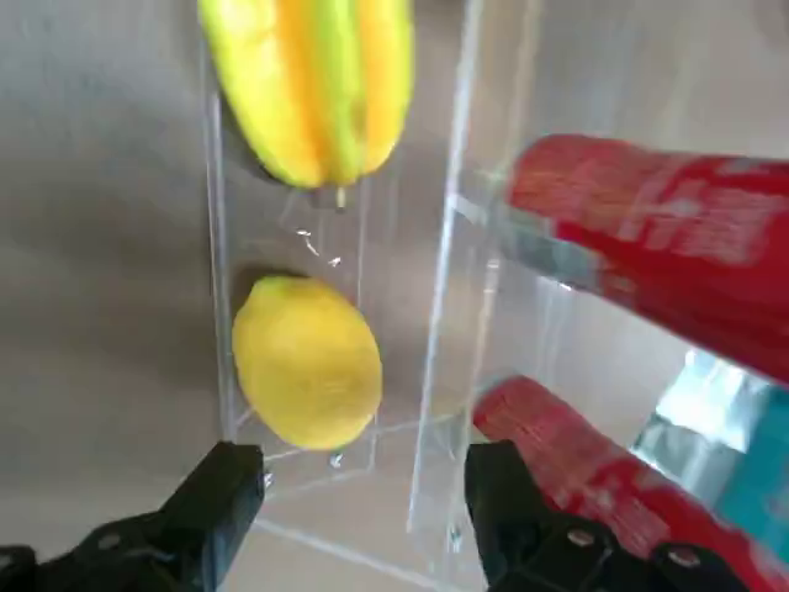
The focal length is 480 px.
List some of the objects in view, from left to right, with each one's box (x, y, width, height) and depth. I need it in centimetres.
clear plastic container: [206, 0, 583, 591], 31.4 cm
yellow lemon: [233, 276, 149, 174], 19.6 cm
red soda can: [473, 376, 316, 216], 16.8 cm
red soda can: [501, 134, 288, 250], 11.3 cm

